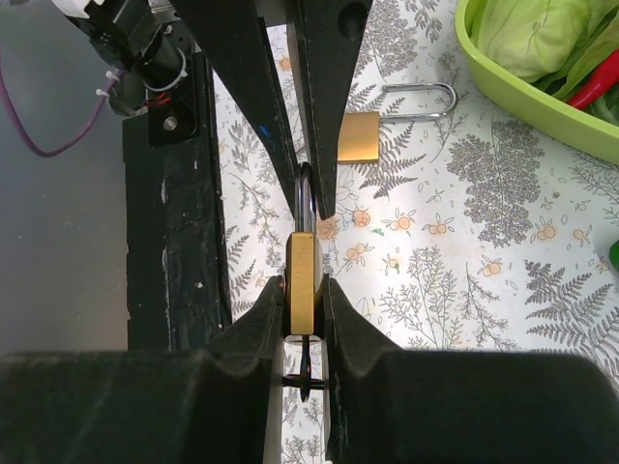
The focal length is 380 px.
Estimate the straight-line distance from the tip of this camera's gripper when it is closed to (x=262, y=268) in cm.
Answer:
26.8

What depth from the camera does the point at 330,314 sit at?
10.2cm

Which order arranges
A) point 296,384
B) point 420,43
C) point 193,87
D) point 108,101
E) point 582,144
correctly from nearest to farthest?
point 296,384
point 582,144
point 420,43
point 193,87
point 108,101

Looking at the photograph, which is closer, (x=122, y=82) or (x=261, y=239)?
(x=261, y=239)

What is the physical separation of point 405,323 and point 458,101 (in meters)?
0.239

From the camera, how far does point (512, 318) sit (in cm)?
34.1

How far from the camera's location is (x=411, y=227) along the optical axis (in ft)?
1.255

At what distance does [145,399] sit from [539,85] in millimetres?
424

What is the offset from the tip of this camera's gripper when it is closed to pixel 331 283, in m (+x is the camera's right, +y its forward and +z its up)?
(0.009, -0.015, 0.002)

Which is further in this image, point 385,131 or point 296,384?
point 385,131

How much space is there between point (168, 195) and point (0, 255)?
26.8cm

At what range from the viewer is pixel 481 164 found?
37.9cm

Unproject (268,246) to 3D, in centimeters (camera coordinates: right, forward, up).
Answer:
(-4.5, 41.7, -1.1)

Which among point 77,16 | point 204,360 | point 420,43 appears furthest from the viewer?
point 420,43

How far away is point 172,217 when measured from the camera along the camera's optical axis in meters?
0.457

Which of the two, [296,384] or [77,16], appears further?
[77,16]

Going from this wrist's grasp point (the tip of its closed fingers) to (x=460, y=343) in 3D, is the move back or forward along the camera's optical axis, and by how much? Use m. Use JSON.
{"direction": "forward", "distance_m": 0.198}

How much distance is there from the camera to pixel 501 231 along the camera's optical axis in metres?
0.360

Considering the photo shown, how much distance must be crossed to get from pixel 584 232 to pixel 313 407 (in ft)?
0.984

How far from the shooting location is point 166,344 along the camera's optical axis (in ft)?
1.377

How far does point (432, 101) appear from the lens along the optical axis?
407 millimetres

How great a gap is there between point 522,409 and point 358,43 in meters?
0.098

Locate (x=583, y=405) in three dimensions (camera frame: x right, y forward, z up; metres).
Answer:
(0.023, 0.031, -0.014)

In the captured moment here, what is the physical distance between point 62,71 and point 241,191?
380 mm

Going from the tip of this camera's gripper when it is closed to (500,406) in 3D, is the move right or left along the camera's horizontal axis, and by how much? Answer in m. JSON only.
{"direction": "right", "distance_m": 0.017}

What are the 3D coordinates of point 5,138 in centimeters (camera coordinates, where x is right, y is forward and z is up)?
(-46.1, 56.9, 14.8)

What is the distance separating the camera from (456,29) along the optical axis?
1.093 feet
